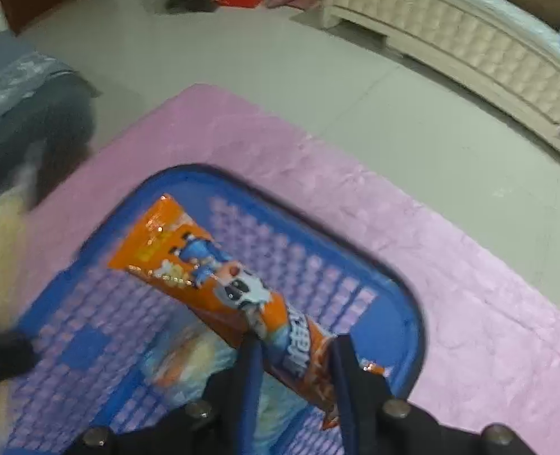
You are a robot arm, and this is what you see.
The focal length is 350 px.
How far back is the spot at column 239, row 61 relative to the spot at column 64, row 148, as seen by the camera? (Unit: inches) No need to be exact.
25 inches
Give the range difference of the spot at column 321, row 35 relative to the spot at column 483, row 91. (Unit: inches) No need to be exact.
8 inches
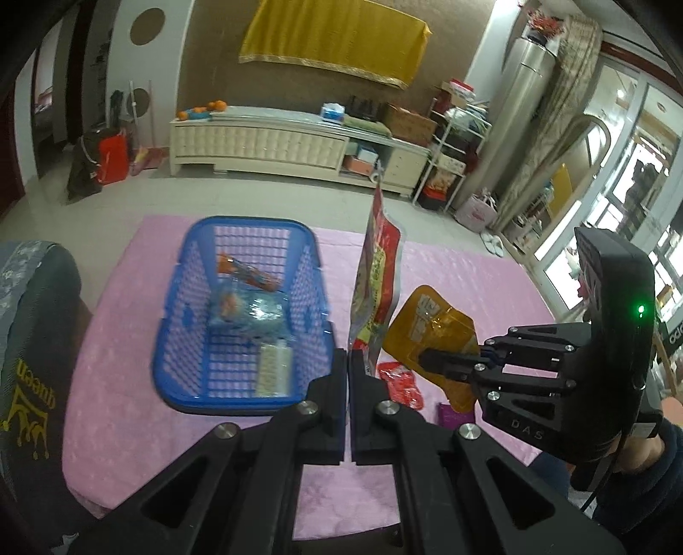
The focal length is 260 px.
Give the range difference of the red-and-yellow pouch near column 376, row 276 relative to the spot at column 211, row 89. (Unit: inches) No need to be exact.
-42 inches
